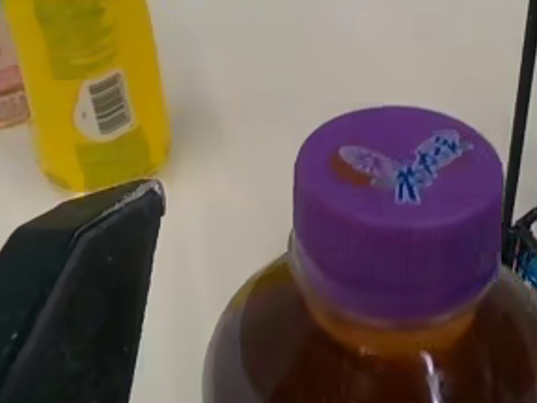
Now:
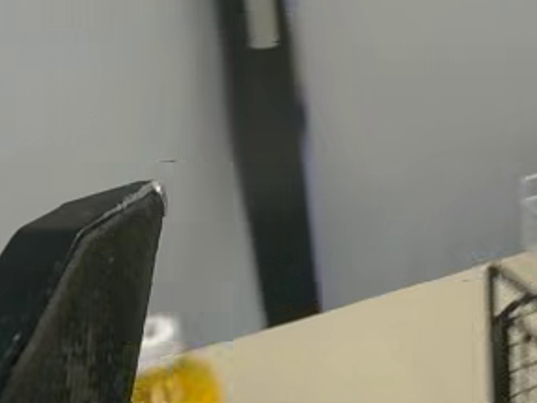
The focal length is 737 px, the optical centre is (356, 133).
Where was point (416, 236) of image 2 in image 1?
out of view
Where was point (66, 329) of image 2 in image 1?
on the gripper
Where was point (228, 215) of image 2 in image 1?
out of view
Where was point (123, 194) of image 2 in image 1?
on the gripper
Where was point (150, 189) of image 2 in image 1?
on the gripper
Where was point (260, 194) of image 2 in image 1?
out of view
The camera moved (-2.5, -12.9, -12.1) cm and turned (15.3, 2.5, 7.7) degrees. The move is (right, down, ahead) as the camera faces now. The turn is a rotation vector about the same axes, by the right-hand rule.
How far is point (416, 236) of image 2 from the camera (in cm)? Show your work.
Match in image 1: out of view, so can't triangulate
Depth by eye ≈ 83.0 cm
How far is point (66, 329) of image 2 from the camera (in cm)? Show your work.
Match in image 1: it moves with the camera, so can't triangulate
Depth by eye ≈ 6.9 cm
